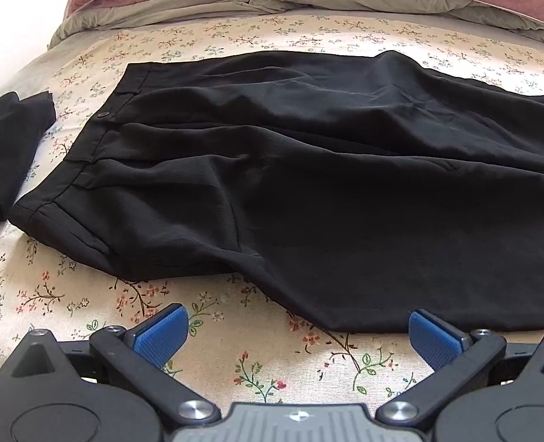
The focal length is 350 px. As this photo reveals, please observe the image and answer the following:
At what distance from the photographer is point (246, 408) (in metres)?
0.06

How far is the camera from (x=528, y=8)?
1.575ft

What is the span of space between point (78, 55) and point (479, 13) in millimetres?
859

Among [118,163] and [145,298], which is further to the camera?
[118,163]

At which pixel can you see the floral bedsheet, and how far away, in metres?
[54, 306], 0.231 metres

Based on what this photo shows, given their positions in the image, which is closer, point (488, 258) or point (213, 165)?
point (488, 258)

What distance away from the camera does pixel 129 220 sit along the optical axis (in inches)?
9.99

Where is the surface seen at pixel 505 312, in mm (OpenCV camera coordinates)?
(156, 61, 188)

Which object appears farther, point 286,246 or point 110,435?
point 286,246

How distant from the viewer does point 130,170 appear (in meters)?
0.29

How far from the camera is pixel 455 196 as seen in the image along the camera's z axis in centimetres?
24.7

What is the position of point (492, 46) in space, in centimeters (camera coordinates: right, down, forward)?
(38.4, -31.8, 46.6)

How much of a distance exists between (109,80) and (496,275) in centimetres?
57.0

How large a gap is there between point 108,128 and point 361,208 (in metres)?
0.29

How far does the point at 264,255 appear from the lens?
0.24m

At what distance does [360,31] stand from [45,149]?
0.51m

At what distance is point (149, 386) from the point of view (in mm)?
69

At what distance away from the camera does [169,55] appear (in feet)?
1.64
